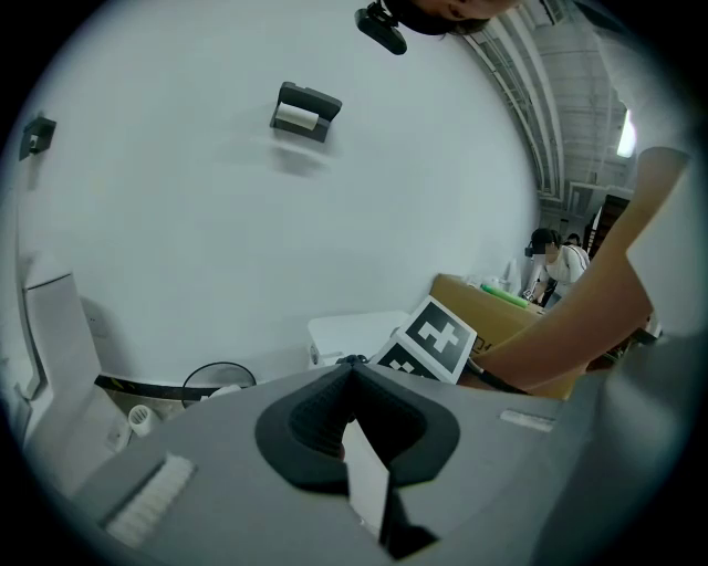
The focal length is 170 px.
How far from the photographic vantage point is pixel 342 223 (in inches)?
21.01

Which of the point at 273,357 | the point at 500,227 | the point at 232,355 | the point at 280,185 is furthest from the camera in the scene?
the point at 500,227

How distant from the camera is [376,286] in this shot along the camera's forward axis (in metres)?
0.695

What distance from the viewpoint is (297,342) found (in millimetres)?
612

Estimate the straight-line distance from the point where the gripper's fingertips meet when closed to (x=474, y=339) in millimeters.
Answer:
106

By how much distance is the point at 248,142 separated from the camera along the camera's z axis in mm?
325

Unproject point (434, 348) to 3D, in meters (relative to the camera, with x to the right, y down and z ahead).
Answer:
(0.065, 0.054, 0.122)

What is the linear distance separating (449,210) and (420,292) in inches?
17.81

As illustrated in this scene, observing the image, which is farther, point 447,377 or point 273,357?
point 273,357

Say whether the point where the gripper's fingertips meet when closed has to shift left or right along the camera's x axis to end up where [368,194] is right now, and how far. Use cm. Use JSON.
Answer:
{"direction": "right", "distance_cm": 4.6}

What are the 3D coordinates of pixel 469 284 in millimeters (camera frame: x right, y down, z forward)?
(561, 10, 711)

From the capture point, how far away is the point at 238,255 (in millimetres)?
425

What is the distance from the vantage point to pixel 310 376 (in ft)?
0.294

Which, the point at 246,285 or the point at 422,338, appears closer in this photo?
the point at 422,338

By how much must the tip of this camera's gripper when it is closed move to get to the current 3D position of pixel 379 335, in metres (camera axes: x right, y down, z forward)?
(0.065, 0.092, 0.332)

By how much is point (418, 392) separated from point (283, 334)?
598 millimetres

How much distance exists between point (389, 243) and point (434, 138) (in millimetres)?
533

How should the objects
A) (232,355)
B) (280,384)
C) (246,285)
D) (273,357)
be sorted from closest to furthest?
(280,384), (246,285), (232,355), (273,357)

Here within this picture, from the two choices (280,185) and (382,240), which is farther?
(382,240)

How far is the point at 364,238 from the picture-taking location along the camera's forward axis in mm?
588

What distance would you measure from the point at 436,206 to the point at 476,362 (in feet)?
2.482

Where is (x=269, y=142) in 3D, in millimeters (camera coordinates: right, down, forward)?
(-232, -390, 350)

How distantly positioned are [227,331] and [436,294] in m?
0.966

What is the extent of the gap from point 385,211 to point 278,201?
1.223 ft

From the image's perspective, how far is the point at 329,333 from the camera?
1.309 ft

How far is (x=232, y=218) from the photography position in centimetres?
38.4

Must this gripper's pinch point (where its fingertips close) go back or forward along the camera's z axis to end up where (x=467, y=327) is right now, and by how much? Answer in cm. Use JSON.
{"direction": "forward", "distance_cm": 2.9}
